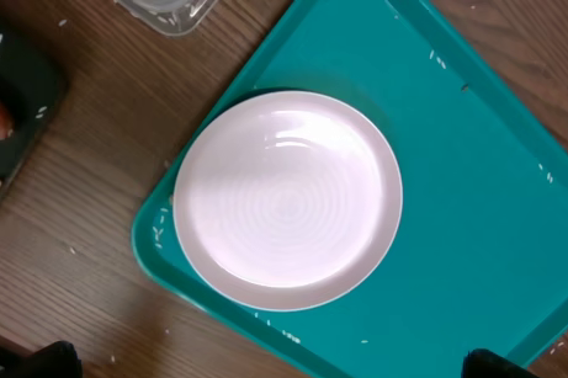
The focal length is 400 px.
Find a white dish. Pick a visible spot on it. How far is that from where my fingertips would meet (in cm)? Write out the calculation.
Where the fingertips would meet: at (269, 364), depth ≈ 9.5 cm
White dish: at (288, 201), depth ≈ 33.9 cm
Forward = object depth − fingertip depth = 33.9 − 9.5 = 24.4 cm
Right of the fingertips ≈ 1.4 cm
Down from the fingertips ≈ -5.2 cm
Distance = √(forward² + right² + down²) = √(24.4² + 1.4² + (-5.2)²) = 25.0 cm
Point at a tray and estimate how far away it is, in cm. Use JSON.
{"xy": [513, 251], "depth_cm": 38.7}
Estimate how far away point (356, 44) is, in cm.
30.5
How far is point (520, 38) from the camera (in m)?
0.320
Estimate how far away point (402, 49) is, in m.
0.310
